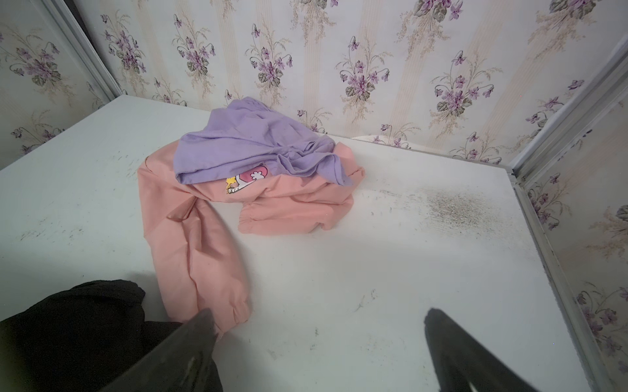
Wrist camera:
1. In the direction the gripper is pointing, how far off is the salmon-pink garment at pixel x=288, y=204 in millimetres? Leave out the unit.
270
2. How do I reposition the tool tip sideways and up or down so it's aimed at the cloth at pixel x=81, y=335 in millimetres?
left: 258 and down: 151
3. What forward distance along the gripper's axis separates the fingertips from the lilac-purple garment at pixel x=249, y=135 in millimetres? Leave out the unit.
373
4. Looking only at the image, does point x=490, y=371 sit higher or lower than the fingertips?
lower
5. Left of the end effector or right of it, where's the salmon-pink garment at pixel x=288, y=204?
left
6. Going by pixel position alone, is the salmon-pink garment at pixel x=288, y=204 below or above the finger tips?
above
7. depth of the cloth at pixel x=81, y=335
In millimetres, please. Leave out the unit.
241
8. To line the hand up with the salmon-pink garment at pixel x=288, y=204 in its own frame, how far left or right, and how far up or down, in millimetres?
left: 46 and down: 99
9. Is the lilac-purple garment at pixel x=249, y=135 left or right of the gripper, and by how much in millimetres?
left: 129
